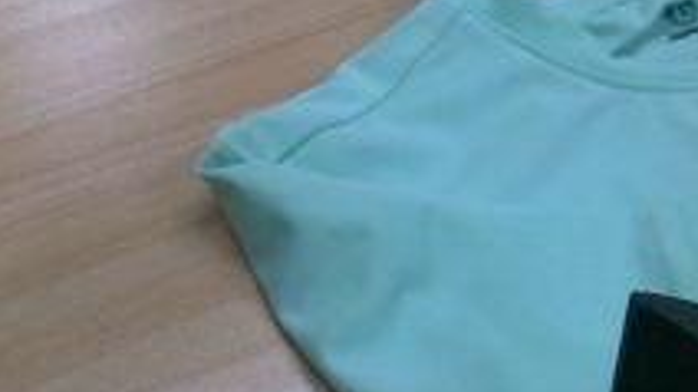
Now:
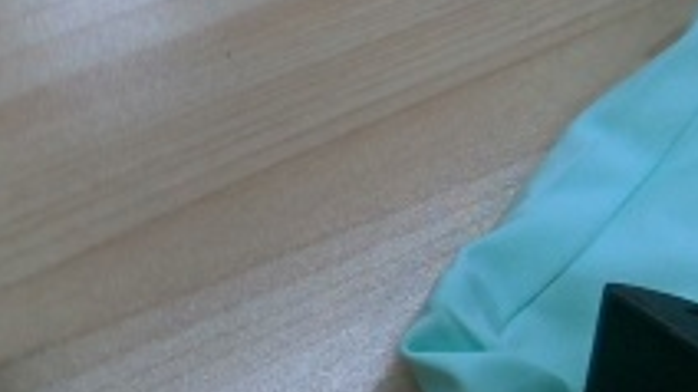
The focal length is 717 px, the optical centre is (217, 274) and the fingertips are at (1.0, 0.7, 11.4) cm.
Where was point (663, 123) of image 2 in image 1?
[396, 65]
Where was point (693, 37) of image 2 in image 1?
[417, 12]
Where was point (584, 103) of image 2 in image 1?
[350, 53]
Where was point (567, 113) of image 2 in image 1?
[342, 63]
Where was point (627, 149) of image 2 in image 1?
[372, 81]
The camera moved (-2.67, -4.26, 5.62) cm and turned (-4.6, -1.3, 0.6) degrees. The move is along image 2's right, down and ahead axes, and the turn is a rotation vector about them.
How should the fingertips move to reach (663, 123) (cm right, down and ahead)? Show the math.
Same point in image 1: (396, 65)
Lens distortion: small
Without the rotation = (396, 65) rotated by (4.6, 1.3, -0.6) degrees = (416, -3)
Parallax in x = 416 - 663 = -247 px
Pixels from centre = 416 - 217 = 199 px
Depth = (focal length · move right - pixels from centre · move ahead) / parallax = (717 · (-2.67) - 199 · 5.62) / (-247) = (-1914.39 - 1118.38) / (-247) = -3032.77 / (-247) = 12.3 cm
Right of the camera = (x - centre x) · depth / focal length = (663 - 217) · 12.3 / 717 = 7.7 cm
Down from the camera = (y - centre y) · depth / focal length = (123 - 274) · 12.3 / 717 = -2.6 cm
Offset = (right, down, depth) - fingertips = (7.7, -2.6, 12.3) - (1.0, 0.7, 11.4) = (6.7, -3.3, 0.9) cm
Between the fingers? no
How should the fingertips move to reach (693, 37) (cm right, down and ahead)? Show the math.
Same point in image 1: (417, 12)
Lens distortion: small
Without the rotation = (417, 12) rotated by (4.6, 1.3, -0.6) degrees = (439, -60)
Parallax in x = 439 - 693 = -254 px
Pixels from centre = 439 - 217 = 222 px
Depth = (focal length · move right - pixels from centre · move ahead) / parallax = (717 · (-2.67) - 222 · 5.62) / (-254) = (-1914.39 - 1247.64) / (-254) = -3162.03 / (-254) = 12.4 cm
Right of the camera = (x - centre x) · depth / focal length = (693 - 217) · 12.4 / 717 = 8.2 cm
Down from the camera = (y - centre y) · depth / focal length = (37 - 274) · 12.4 / 717 = -4.1 cm
Offset = (right, down, depth) - fingertips = (8.2, -4.1, 12.4) - (1.0, 0.7, 11.4) = (7.2, -4.8, 1.0) cm
Between the fingers? no
